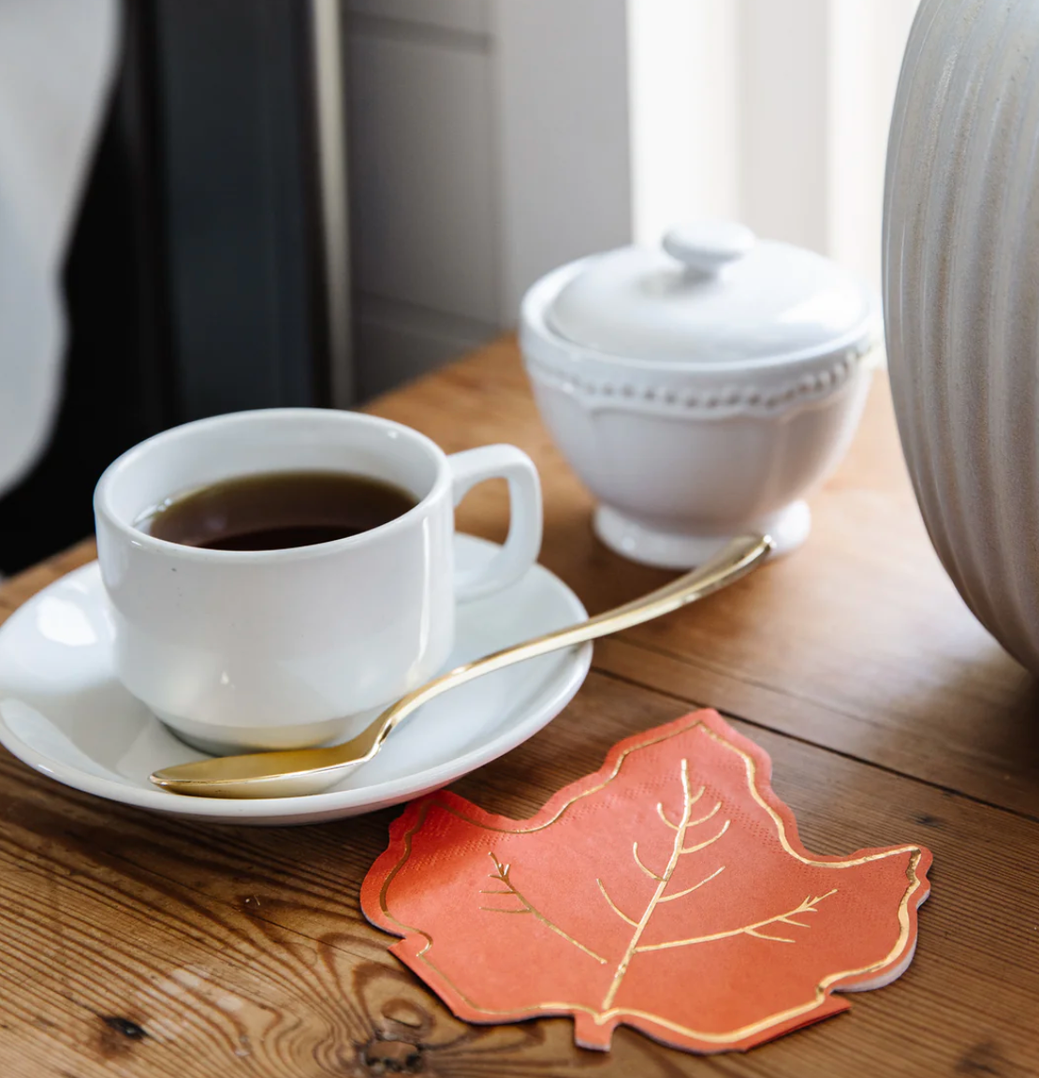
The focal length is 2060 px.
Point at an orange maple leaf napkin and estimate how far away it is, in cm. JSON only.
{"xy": [646, 901], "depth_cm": 47.7}
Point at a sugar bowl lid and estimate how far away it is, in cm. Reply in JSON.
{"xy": [713, 302], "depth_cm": 59.0}
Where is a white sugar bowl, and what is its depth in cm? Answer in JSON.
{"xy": [701, 386], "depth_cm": 57.5}
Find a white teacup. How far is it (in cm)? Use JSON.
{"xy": [300, 596], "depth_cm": 48.7}
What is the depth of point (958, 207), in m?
0.459
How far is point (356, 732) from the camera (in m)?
0.520
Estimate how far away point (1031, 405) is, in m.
0.460
